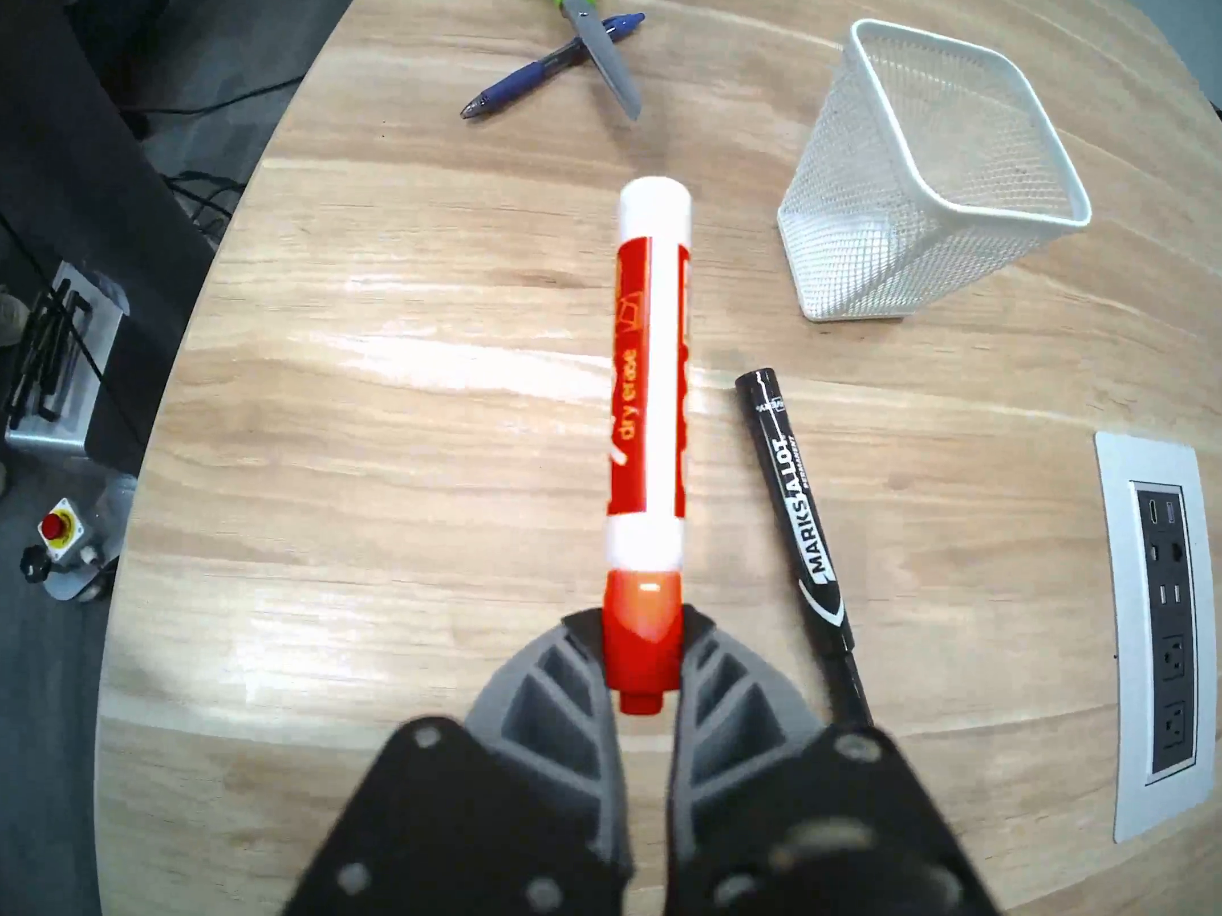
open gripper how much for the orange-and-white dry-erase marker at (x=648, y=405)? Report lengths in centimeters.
1.5 cm.
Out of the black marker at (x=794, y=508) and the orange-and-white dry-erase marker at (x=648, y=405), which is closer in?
The orange-and-white dry-erase marker.
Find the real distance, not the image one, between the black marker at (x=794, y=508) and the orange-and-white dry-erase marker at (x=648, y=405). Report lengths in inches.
5.6 in.
